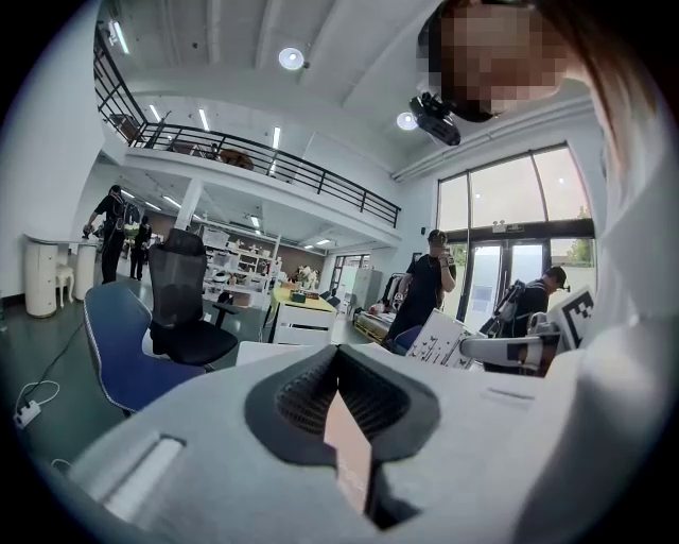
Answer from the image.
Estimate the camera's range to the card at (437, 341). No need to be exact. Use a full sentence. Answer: The camera sees the card at (437, 341) at a depth of 0.2 meters.
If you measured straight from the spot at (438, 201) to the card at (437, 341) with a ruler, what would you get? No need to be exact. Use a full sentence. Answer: In the real scene, the spot at (438, 201) and the card at (437, 341) are separated by 4.9 meters, point to point.
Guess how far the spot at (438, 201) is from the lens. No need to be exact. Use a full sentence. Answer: From the viewpoint of this photo, the spot at (438, 201) is 3.9 meters away.
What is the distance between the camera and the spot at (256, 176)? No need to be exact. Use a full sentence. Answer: Along the camera's viewing axis, the spot at (256, 176) is 2.8 meters out.
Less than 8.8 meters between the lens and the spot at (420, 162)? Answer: yes
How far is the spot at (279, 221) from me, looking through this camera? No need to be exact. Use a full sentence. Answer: From the viewpoint of this photo, the spot at (279, 221) is 5.0 meters away.
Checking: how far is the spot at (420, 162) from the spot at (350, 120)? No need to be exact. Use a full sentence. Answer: The distance of the spot at (420, 162) from the spot at (350, 120) is about 2.4 meters.
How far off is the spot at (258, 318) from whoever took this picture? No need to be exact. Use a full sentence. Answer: The distance from the camera to the spot at (258, 318) is 3.0 meters.
